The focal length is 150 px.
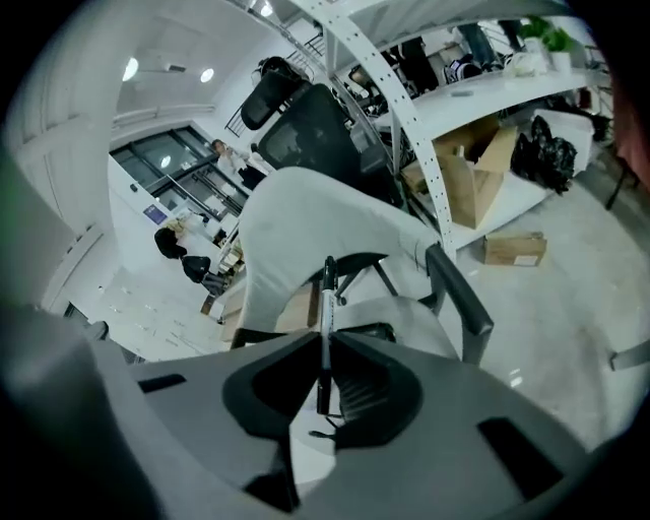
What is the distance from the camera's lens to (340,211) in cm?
27.2

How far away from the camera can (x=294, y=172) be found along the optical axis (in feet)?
0.893

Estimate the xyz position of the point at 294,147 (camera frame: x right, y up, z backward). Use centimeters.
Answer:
(-16.2, 55.2, -67.2)

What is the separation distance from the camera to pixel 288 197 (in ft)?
0.998

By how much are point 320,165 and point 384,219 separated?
0.648 meters

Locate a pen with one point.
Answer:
(326, 296)

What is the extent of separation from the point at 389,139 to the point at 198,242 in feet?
11.040

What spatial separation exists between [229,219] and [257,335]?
350.2 centimetres

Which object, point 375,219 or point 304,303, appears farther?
point 304,303

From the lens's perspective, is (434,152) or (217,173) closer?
(434,152)

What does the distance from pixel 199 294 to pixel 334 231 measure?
2.934m

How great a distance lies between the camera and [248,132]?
4.490 meters

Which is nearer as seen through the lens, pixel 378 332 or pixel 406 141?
pixel 378 332

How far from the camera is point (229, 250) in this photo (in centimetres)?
198.1

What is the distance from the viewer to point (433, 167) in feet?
1.079

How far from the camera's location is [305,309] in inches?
40.71

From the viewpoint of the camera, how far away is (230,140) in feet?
14.035

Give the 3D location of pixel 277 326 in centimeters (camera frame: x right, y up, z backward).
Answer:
(-38.6, -56.2, -113.1)
